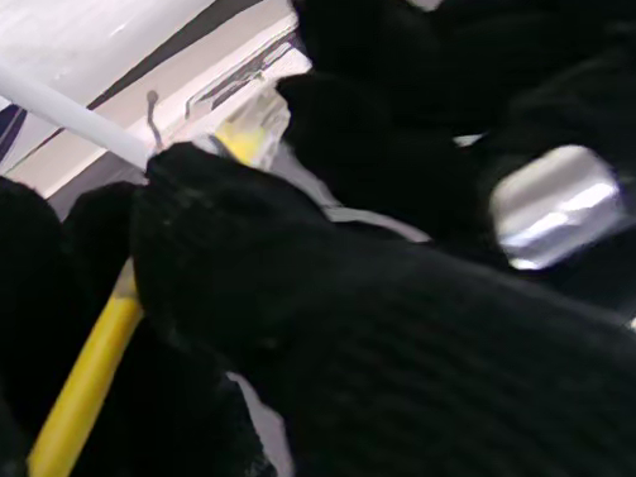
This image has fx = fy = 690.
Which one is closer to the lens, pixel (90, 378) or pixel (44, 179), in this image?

pixel (90, 378)

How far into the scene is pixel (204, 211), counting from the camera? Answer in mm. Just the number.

78

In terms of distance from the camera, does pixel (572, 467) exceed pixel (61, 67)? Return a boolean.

false

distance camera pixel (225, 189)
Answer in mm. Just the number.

80

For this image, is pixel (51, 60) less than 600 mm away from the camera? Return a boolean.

true

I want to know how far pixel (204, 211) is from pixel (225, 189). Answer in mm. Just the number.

4

